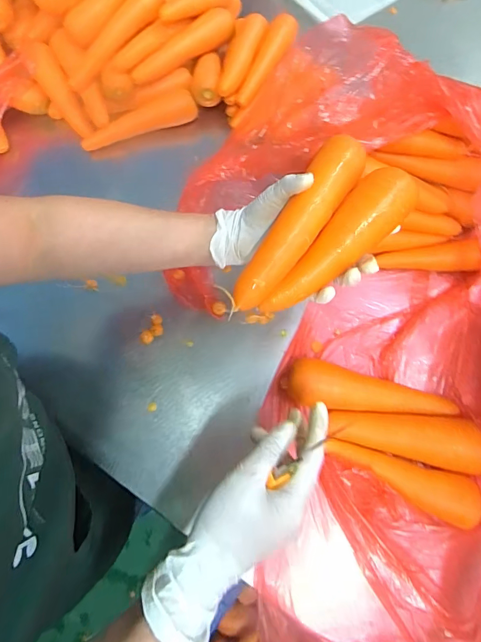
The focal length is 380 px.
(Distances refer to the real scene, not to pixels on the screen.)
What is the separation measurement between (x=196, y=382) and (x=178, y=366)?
0.098 ft

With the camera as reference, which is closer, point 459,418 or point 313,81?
point 313,81

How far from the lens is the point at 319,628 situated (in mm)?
427

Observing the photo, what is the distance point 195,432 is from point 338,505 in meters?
0.168

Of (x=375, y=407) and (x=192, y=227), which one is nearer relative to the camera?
(x=192, y=227)

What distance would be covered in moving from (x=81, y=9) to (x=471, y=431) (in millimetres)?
746

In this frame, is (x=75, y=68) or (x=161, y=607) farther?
(x=75, y=68)

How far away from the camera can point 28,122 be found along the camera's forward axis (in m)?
0.602

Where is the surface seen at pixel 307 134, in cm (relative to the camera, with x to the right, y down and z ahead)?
(7.6, -21.1, 38.7)

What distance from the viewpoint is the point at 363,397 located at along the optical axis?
0.439 meters

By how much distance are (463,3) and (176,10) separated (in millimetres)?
572

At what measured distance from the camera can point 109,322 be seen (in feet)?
1.684

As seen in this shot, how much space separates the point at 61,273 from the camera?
366 millimetres

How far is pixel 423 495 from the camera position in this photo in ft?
1.355

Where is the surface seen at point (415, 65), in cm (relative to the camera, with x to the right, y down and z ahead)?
(20.6, -30.1, 38.0)

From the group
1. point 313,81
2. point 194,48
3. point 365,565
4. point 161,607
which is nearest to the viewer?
point 161,607

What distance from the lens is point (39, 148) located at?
2.064ft

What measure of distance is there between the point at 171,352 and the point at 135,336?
52 millimetres

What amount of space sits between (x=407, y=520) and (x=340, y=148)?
373 mm

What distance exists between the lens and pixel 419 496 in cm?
41.4

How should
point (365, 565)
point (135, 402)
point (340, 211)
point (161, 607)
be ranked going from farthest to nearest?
point (135, 402) → point (365, 565) → point (340, 211) → point (161, 607)

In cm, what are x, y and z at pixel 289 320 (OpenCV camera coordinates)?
(6.4, -1.0, 49.2)

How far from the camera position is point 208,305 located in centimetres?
50.3
